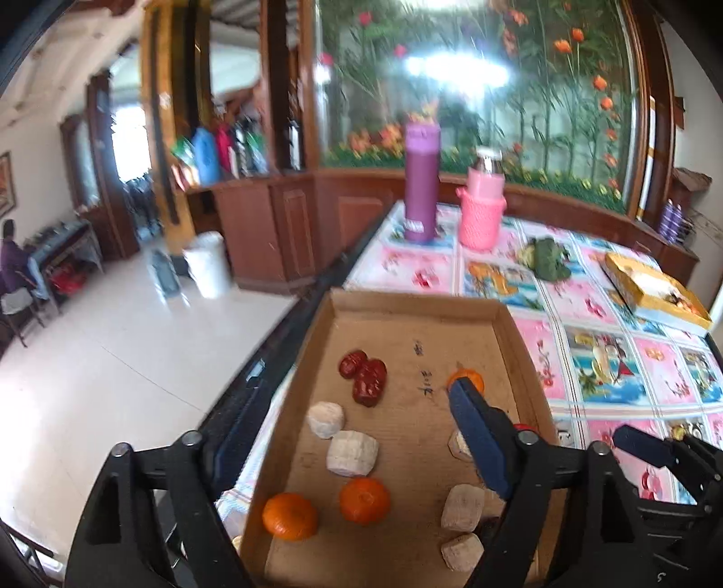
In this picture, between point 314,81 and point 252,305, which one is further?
point 252,305

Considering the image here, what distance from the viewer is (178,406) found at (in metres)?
1.04

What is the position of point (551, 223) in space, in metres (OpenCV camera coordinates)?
(0.943, -0.400, 1.096)

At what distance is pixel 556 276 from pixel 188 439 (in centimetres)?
51.3

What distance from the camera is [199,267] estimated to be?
5.235 ft

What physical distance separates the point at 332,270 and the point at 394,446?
29.3 cm

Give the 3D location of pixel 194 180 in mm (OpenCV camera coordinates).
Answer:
(-1057, -789, 1414)

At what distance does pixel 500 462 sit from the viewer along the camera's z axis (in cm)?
6.3

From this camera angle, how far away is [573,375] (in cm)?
23.7

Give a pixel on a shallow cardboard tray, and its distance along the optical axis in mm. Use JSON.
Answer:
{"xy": [407, 301], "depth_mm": 310}

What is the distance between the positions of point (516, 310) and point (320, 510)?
0.33m

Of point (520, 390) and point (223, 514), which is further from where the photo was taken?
point (520, 390)

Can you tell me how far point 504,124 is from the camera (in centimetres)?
100.1

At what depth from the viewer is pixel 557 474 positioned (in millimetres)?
52

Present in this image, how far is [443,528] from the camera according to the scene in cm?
13.8

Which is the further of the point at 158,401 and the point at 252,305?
the point at 252,305

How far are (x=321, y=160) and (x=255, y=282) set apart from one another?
0.86m

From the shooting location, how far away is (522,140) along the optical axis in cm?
101.5
